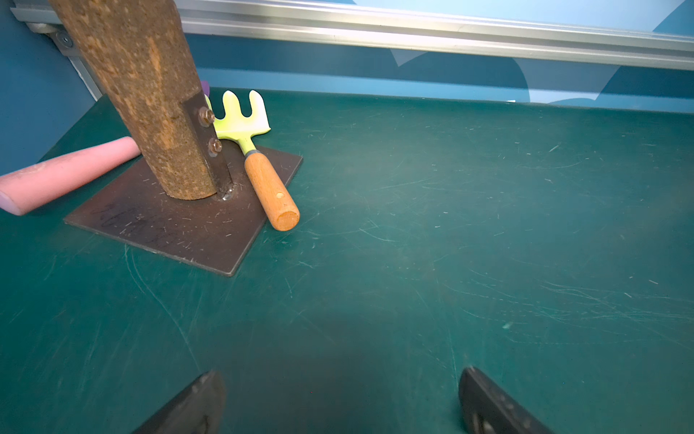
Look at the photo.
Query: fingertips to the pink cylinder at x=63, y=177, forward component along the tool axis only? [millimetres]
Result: Roughly 125mm ahead of the tips.
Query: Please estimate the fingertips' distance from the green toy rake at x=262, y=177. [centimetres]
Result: That's about 14.8cm.
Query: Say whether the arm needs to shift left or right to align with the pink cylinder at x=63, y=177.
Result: For the pink cylinder at x=63, y=177, it's left.
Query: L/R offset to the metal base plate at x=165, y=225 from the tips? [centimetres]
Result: Probably 13.7cm left.
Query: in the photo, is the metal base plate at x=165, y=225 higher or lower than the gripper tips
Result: The metal base plate at x=165, y=225 is higher in the photo.
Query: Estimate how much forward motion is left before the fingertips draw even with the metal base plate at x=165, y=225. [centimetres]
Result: The metal base plate at x=165, y=225: 10.5cm.
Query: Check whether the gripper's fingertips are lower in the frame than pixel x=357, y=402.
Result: No.
